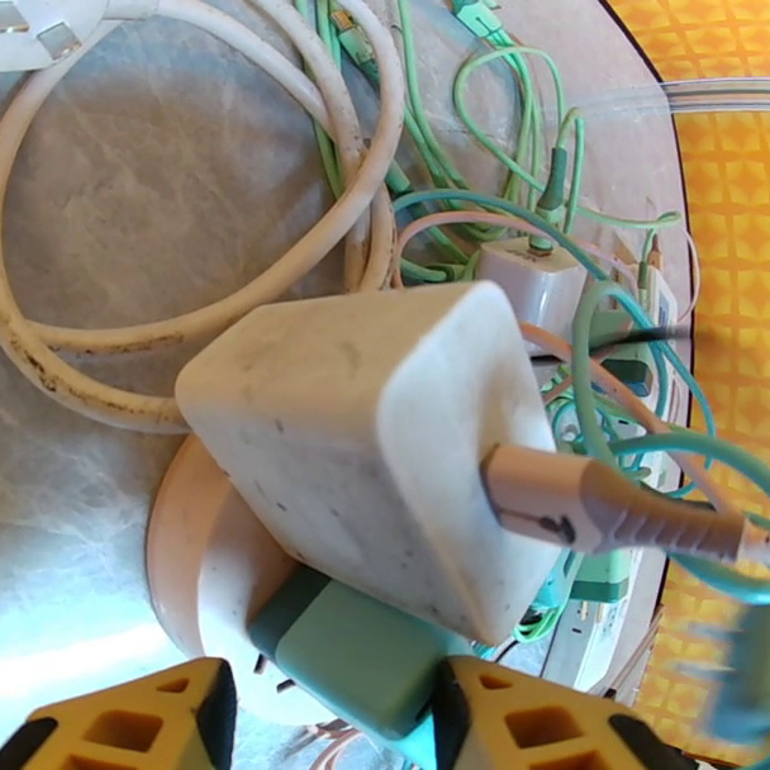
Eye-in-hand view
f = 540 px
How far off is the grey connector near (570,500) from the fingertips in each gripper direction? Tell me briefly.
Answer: 1.1 in to the right, 1.8 in up and 0.4 in back.
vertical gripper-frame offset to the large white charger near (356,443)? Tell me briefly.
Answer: About 2.1 in up.
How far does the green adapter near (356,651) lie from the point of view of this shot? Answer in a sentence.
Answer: The green adapter near (356,651) sits about 3.6 in away.
